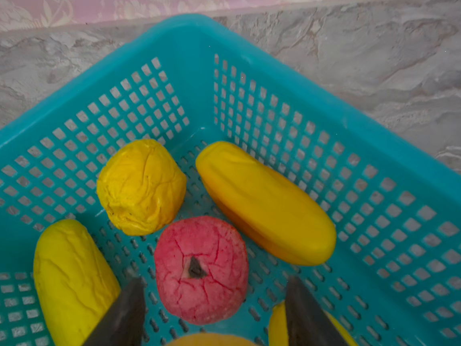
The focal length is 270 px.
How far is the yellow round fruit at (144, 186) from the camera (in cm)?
21.6
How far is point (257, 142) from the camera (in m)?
0.25
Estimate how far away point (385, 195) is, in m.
0.16
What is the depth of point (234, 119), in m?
0.26
